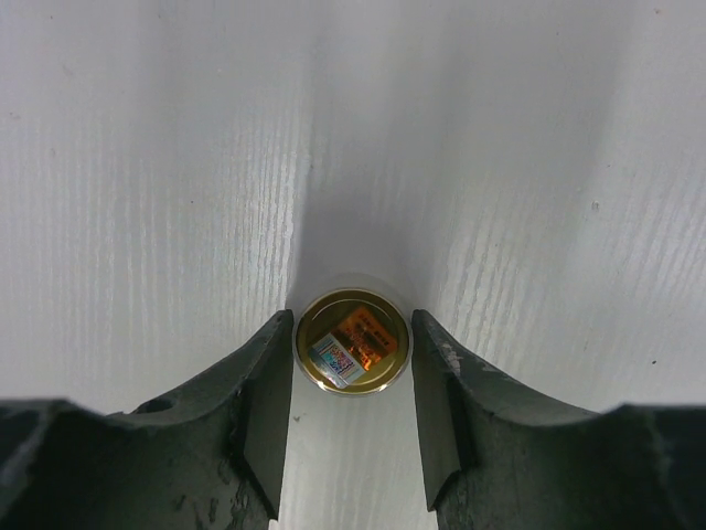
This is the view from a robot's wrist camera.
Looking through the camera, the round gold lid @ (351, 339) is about 138 millimetres away.
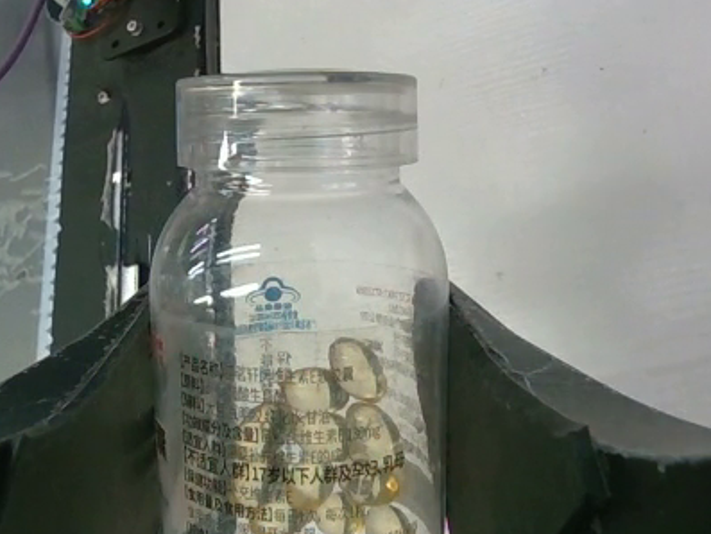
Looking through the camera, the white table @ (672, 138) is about 312 millimetres away.
